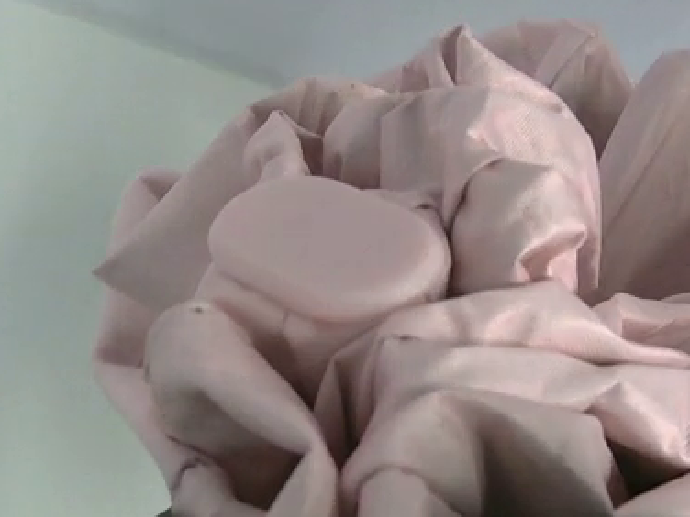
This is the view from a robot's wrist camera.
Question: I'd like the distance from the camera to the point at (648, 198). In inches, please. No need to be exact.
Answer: 5

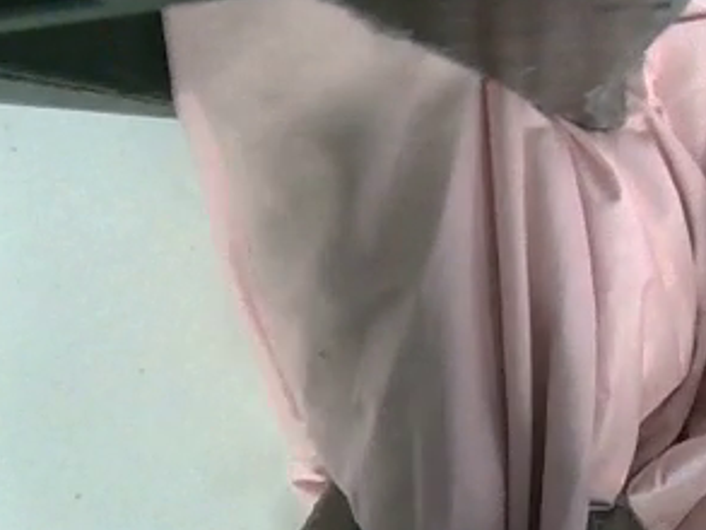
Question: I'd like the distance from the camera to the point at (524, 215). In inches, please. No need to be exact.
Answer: 4

